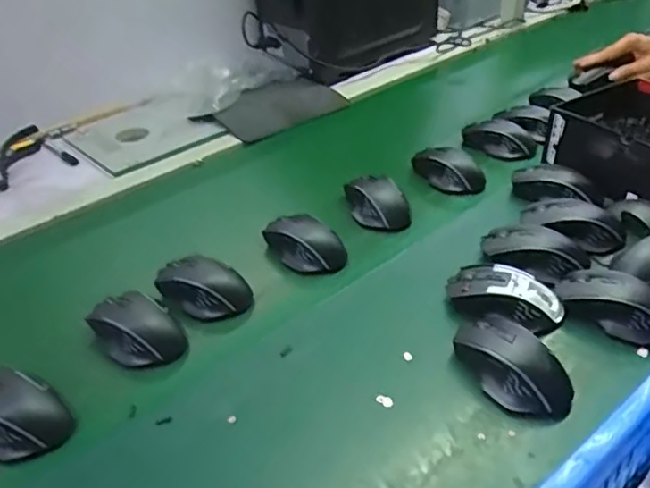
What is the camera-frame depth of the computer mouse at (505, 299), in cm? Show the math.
Opposite edges: (447, 280), (565, 315)
Actual size across the line of sight ~ 13.0 cm
Apparent size = sqrt((565 - 447)**2 + (315 - 280)**2) = 123 px
Focal length ~ 620 px
Distance = focal length * actual size / apparent size = 620 * 13.0 / 123 = 65.5 cm
